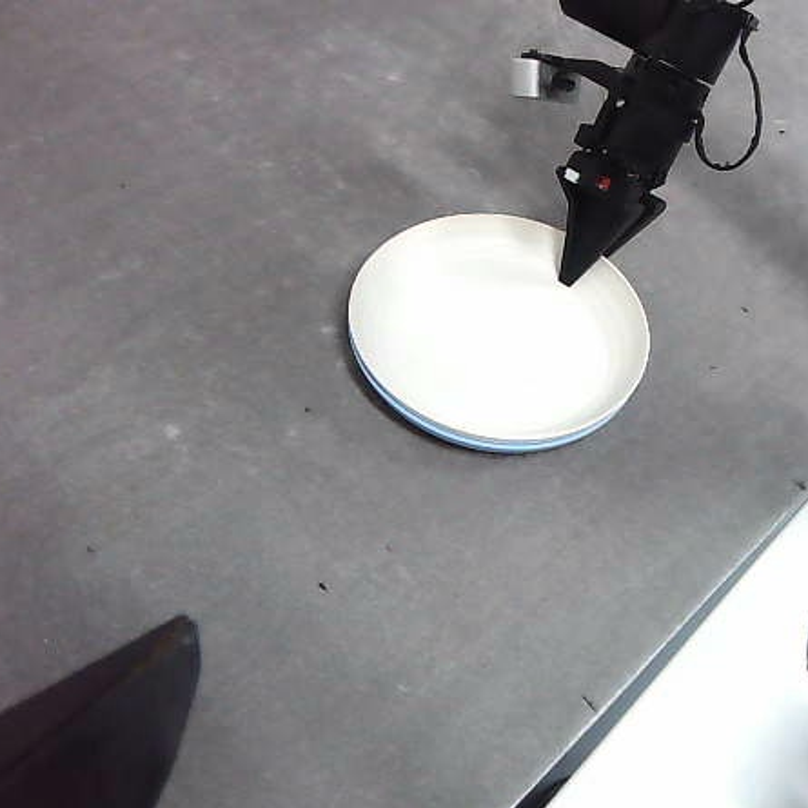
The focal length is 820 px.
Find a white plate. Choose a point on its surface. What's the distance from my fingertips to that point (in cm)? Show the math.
Where the fingertips would meet: pixel (514, 634), depth ≈ 12.3 cm
White plate: pixel (500, 358), depth ≈ 55.5 cm
Forward = object depth − fingertip depth = 55.5 − 12.3 = 43.2 cm
Right of the fingertips ≈ -0.6 cm
Down from the fingertips ≈ -8.2 cm
Distance = √(forward² + right² + down²) = √(43.2² + (-0.6)² + (-8.2)²) = 44.0 cm
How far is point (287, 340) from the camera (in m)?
0.549
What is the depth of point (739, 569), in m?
0.514
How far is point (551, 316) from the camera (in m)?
0.585
